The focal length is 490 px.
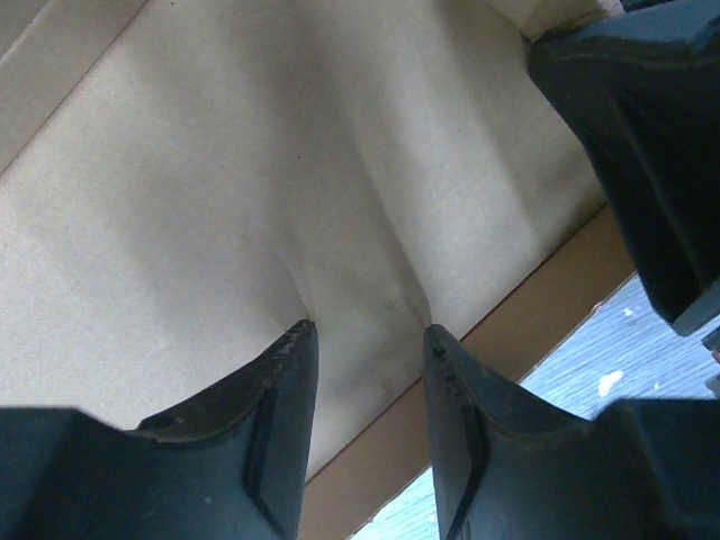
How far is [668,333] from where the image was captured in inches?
6.53

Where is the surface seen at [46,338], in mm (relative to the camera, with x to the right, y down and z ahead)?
(-86, 19, 136)

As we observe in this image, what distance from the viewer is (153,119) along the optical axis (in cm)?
12.3

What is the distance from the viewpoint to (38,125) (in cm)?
11.9

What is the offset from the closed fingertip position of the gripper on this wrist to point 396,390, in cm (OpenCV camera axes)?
(1.0, 2.2, 1.2)

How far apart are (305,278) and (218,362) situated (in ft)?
0.12

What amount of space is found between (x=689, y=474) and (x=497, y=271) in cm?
12.5

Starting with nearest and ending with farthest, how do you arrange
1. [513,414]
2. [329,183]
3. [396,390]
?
[513,414] < [329,183] < [396,390]

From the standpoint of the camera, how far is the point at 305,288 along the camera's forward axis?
145 millimetres

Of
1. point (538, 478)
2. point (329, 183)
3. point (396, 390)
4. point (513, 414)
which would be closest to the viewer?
point (538, 478)

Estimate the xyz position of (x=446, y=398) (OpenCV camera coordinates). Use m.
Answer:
(0.017, 0.025, 0.095)

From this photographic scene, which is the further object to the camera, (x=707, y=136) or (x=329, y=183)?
(x=329, y=183)

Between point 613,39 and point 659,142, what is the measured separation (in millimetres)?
21

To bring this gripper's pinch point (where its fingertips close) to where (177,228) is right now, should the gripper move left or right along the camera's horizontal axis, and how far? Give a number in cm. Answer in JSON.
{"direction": "left", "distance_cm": 5.2}

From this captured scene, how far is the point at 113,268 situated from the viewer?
0.13m

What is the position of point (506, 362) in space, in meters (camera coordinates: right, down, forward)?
(0.045, 0.028, 0.147)

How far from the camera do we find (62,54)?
11.5cm

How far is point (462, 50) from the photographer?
0.13m

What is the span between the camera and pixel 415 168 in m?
0.14

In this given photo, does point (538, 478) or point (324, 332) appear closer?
point (538, 478)

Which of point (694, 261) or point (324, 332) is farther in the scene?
point (324, 332)

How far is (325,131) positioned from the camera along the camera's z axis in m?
0.13

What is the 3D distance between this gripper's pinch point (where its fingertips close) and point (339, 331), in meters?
0.009

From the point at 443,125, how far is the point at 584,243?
2.28 inches

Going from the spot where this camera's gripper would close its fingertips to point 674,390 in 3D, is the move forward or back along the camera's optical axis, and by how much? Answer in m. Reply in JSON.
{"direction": "forward", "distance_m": 0.024}

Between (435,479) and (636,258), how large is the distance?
0.225 feet

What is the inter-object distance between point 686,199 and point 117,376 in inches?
5.87
